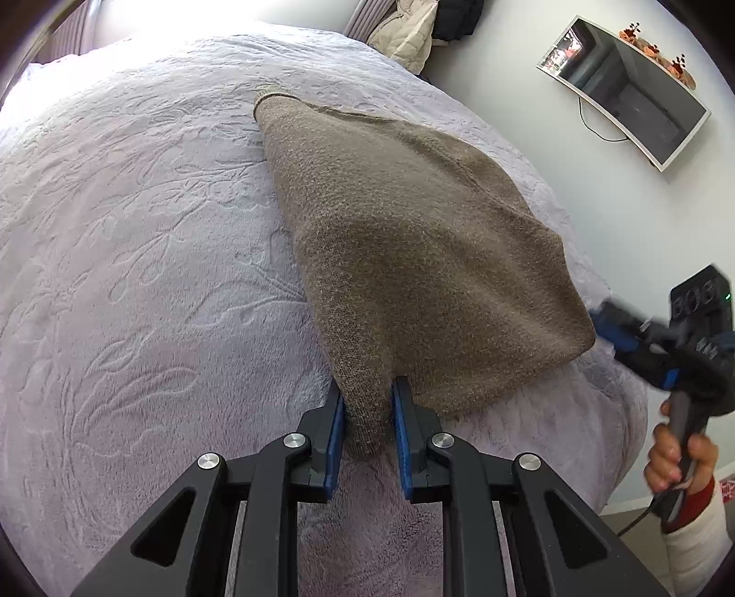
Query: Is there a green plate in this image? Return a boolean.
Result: False
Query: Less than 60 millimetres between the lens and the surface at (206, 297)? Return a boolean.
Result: False
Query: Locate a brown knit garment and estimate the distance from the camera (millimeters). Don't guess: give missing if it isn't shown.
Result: (415, 257), 130 millimetres
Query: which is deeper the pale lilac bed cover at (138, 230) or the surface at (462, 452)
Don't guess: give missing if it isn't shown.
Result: Looks like the pale lilac bed cover at (138, 230).
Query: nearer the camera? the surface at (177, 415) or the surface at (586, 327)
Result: The surface at (177, 415) sits closer.
